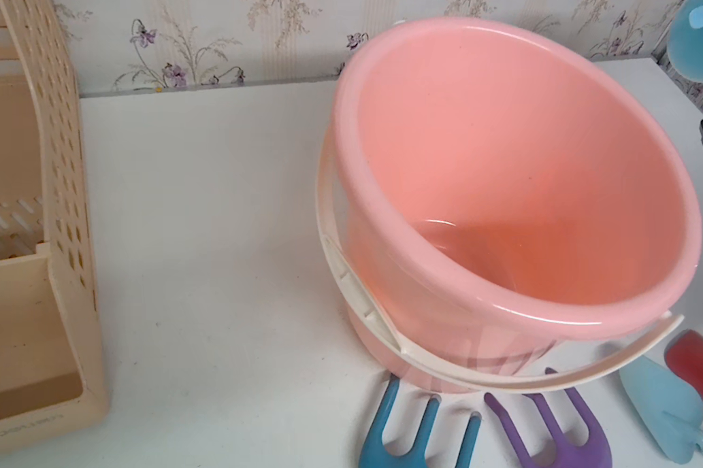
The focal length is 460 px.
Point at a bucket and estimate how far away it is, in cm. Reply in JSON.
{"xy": [522, 226], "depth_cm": 39.6}
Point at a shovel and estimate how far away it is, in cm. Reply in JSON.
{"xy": [667, 402], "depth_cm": 39.8}
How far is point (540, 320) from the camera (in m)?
0.197
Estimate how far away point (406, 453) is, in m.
0.313
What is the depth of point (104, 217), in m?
0.365
